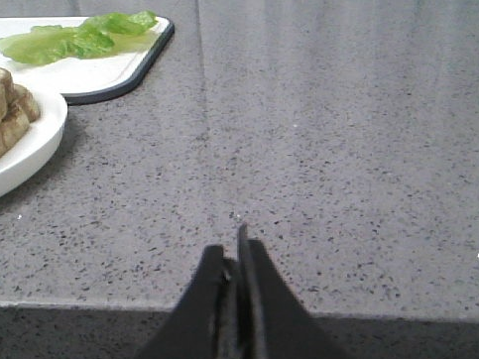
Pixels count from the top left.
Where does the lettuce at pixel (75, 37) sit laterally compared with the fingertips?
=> left by 5.9 in
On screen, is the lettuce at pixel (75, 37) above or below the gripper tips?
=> above
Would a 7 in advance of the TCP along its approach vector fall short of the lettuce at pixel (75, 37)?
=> yes
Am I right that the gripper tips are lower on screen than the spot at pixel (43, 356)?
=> no
